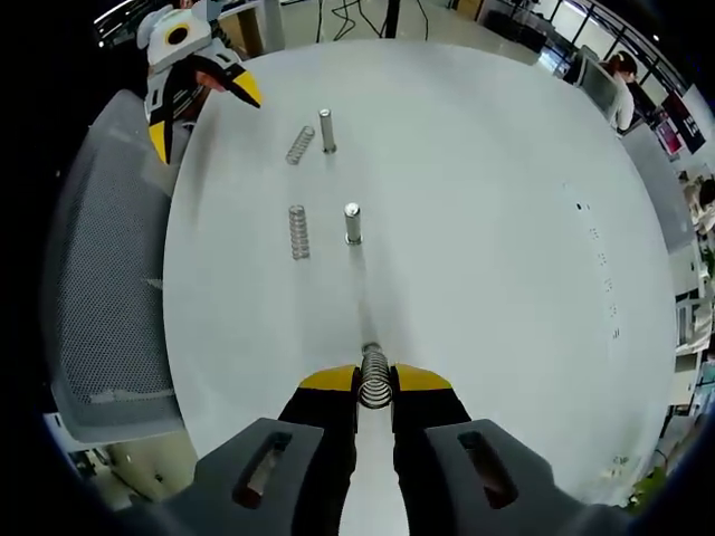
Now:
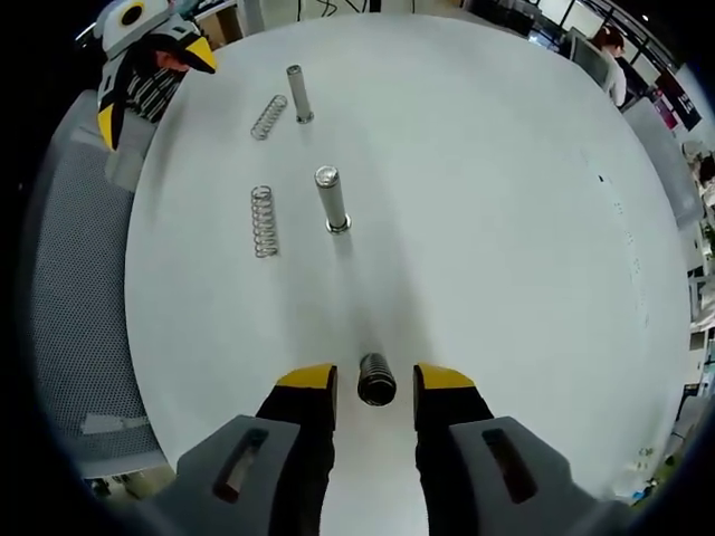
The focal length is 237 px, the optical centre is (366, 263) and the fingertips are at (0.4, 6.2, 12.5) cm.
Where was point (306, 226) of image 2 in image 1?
[330, 238]
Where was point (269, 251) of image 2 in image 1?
[302, 254]
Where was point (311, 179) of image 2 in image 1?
[337, 205]
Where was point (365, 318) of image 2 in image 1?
[369, 321]
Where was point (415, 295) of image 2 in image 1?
[409, 303]
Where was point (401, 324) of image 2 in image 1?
[397, 328]
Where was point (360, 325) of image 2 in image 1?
[365, 327]
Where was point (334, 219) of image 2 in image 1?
[352, 234]
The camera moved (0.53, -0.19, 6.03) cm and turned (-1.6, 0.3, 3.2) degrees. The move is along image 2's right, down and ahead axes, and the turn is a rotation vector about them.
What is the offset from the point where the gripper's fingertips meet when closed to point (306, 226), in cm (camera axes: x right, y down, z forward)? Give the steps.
In image 1: (330, 238)
Lens distortion: too large to triangulate
Depth ≈ 15.7 cm
Right of the camera ≈ -4.1 cm
Down from the camera ≈ -2.6 cm
Offset = (right, down, depth) - fingertips = (-4.1, -2.6, 15.7) - (0.4, 6.2, 12.5) = (-4.5, -8.8, 3.2) cm
Between the fingers? no
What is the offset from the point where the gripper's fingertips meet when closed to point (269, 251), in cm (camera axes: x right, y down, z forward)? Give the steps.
In image 1: (302, 254)
Lens distortion: too large to triangulate
Depth ≈ 15.3 cm
Right of the camera ≈ -6.7 cm
Down from the camera ≈ -0.9 cm
Offset = (right, down, depth) - fingertips = (-6.7, -0.9, 15.3) - (0.4, 6.2, 12.5) = (-7.1, -7.1, 2.8) cm
Between the fingers? no
